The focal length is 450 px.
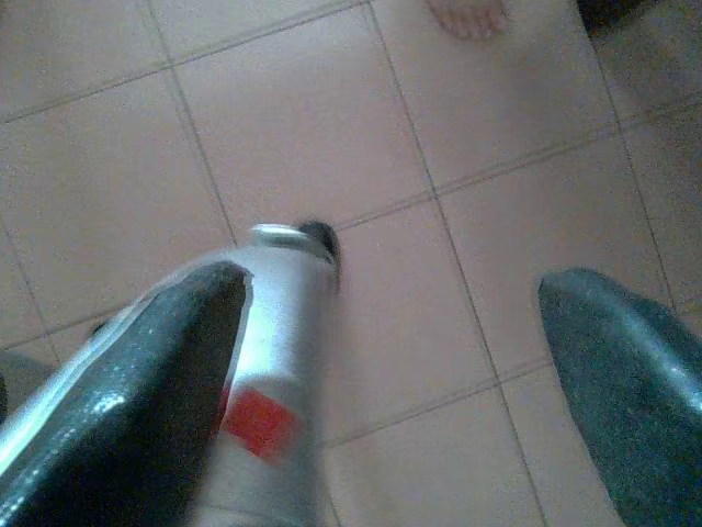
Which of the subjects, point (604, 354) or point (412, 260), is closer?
point (604, 354)

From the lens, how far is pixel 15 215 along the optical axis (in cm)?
62.0

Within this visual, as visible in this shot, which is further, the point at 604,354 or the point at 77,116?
the point at 77,116

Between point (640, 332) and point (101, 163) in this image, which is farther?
point (101, 163)

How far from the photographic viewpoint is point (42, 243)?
62.0cm

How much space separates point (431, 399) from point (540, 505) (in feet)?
0.804

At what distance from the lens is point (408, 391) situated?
657 millimetres

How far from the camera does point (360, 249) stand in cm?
63.7

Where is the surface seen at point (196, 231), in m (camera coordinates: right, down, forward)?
(-0.213, -0.035, 0.619)

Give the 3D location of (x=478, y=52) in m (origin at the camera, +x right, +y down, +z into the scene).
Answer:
(0.183, -0.289, 0.631)

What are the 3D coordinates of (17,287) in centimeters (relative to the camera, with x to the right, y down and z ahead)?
(-46.6, 4.3, 62.3)

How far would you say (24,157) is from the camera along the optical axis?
0.614 m

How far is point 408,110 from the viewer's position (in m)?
0.630

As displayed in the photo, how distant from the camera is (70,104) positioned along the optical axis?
0.606m

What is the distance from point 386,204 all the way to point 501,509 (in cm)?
49.8

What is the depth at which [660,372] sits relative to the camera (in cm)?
6.1

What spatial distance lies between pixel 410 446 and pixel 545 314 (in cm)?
62.8

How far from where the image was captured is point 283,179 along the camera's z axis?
24.56 inches

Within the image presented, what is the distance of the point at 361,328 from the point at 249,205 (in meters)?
0.235

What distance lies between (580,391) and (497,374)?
0.628 meters
